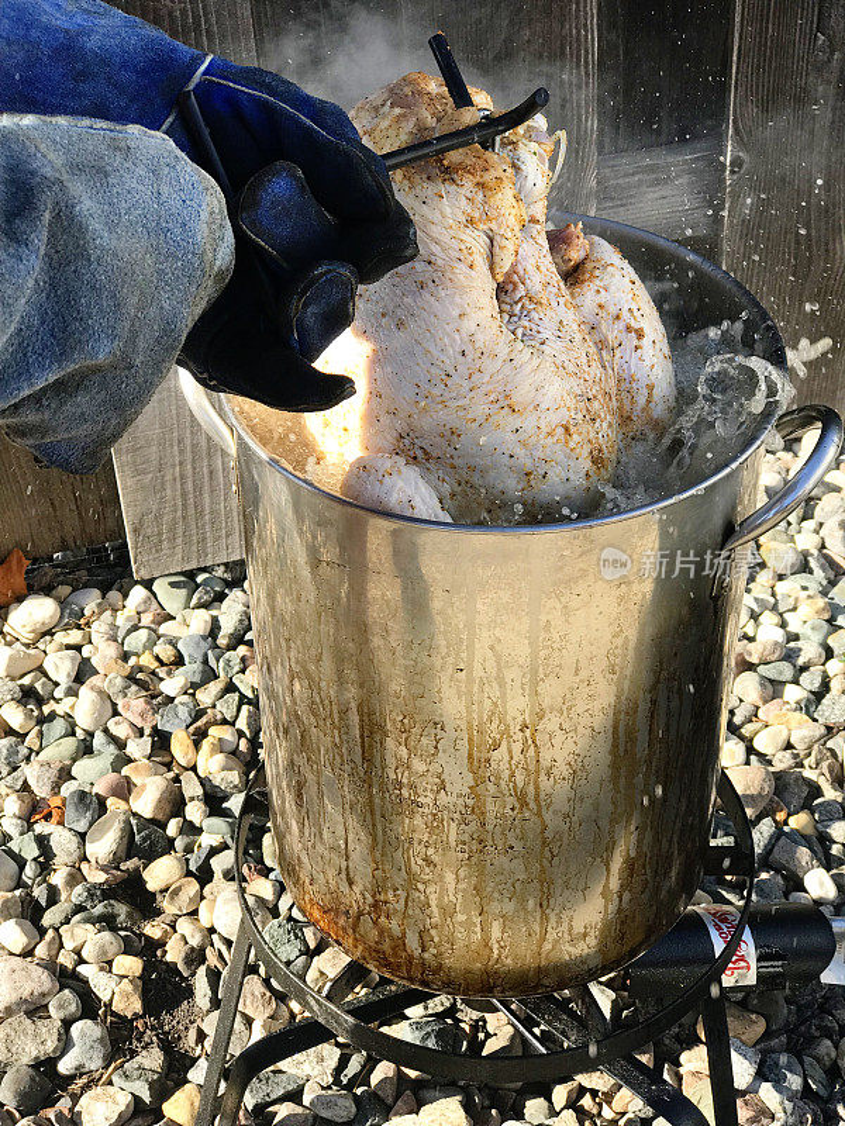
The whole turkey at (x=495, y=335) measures 0.28 m across.
